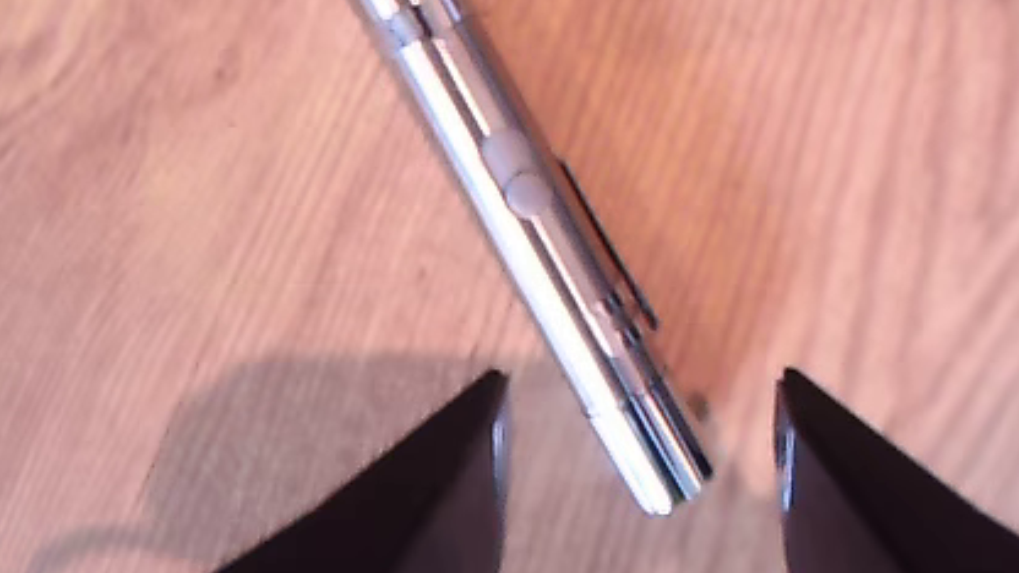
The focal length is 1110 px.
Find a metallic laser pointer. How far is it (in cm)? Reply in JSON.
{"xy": [596, 319], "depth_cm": 18.3}
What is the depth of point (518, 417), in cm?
19.8
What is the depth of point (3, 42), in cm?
17.0
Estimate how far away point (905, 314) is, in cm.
21.5
